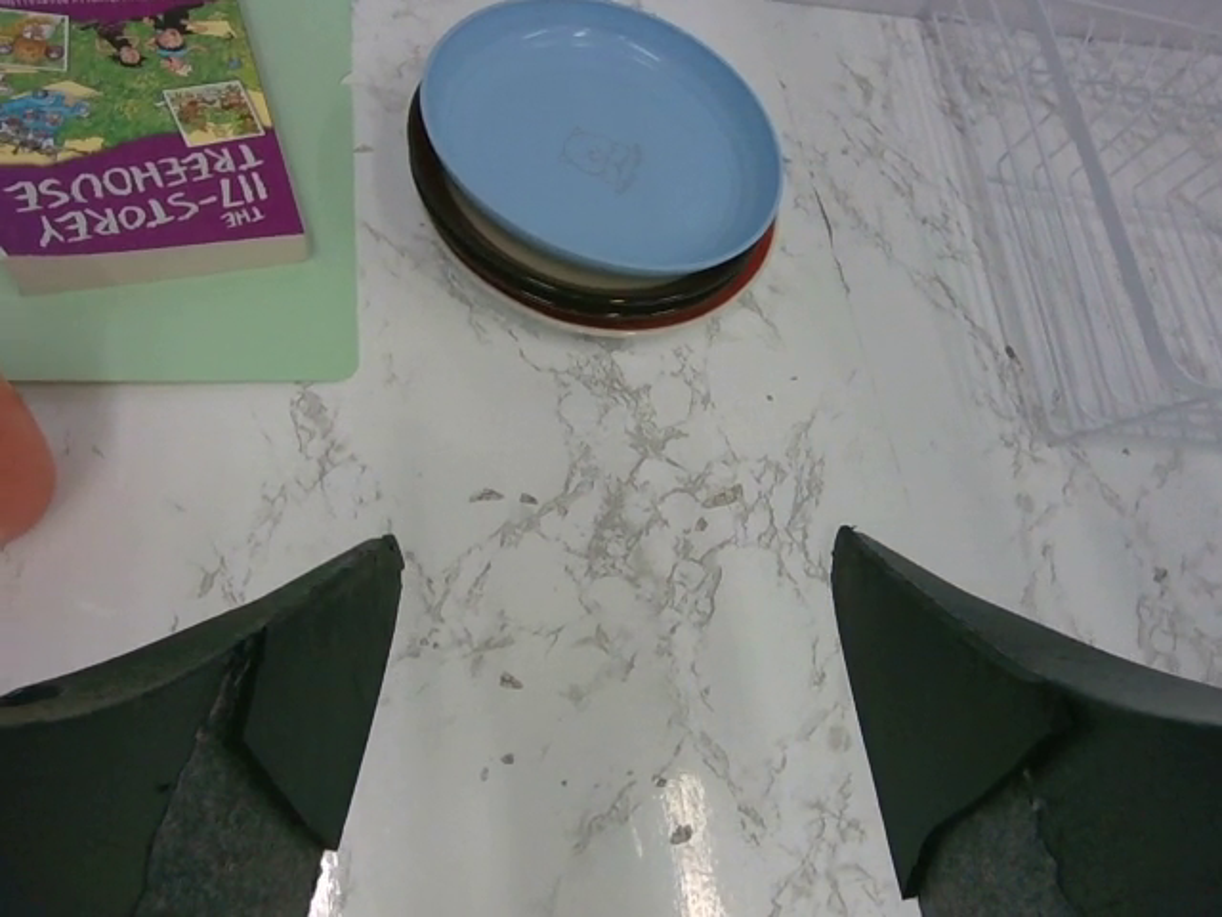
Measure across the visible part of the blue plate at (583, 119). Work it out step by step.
Actual size ≈ 19.8 cm
Edge pixels: (424, 79), (779, 190)
Size in the image = √((779 − 424)² + (190 − 79)²) = 372 px
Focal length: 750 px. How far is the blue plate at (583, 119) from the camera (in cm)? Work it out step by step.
Depth = focal length × actual size ÷ size in the image = 750 × 19.8 ÷ 372 = 39.9 cm
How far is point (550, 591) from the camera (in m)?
0.367
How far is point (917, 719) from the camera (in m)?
0.106
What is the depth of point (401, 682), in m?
0.336
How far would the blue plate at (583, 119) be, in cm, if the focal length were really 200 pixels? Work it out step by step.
Depth = focal length × actual size ÷ size in the image = 200 × 19.8 ÷ 372 = 10.6 cm
